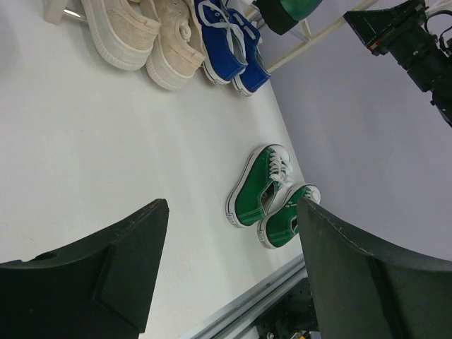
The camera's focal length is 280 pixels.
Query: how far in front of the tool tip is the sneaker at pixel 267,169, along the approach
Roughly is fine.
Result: 29 cm.
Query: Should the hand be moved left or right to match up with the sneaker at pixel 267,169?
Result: Right.
